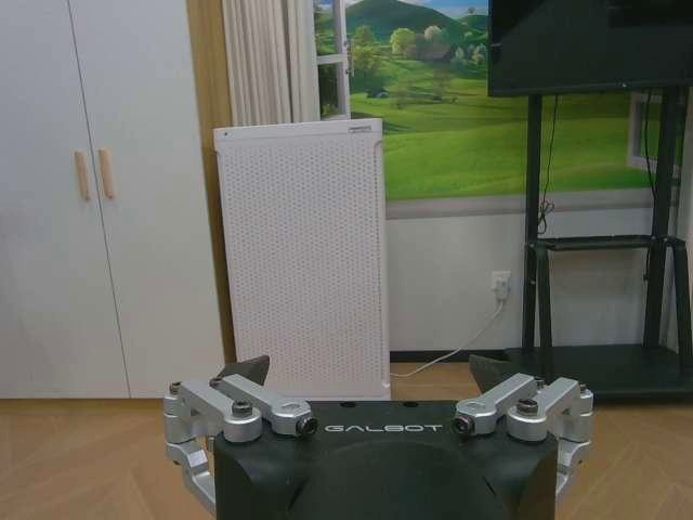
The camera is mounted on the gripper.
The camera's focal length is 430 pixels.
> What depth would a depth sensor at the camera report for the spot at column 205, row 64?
149 cm, roughly.
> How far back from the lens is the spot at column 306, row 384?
I'd say 155 cm.
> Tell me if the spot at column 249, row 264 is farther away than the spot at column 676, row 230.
no
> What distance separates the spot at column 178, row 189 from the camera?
I'd say 147 cm.
